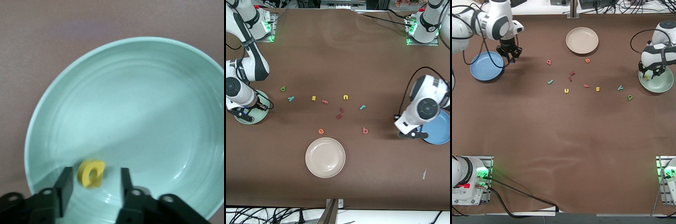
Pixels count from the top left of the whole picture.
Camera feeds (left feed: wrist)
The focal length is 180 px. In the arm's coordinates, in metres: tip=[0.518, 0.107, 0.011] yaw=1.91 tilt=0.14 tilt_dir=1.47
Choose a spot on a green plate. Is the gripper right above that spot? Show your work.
Green plate: at (145, 112)
Going straight down, the gripper lands at: (97, 175)
Error right in the image ≈ 0.047 m
Error up in the image ≈ 0.058 m
Image right, in the arm's axes = (cos(yaw), sin(yaw)) = (cos(1.91), sin(1.91)) = (-0.333, 0.943)
Image up, in the arm's axes = (-sin(yaw), cos(yaw)) = (-0.943, -0.333)
Move = error right · image right + error up · image up = 0.047 · (-0.333, 0.943) + 0.058 · (-0.943, -0.333) = (-0.070, 0.025) m
Target = tip + move = (0.518, 0.107) + (-0.070, 0.025) = (0.448, 0.132) m
Length of the move = √((-0.070)² + 0.025²) = 0.074 m
Lined up (within 0.02 m)? 0.074 ≥ 0.02, so no
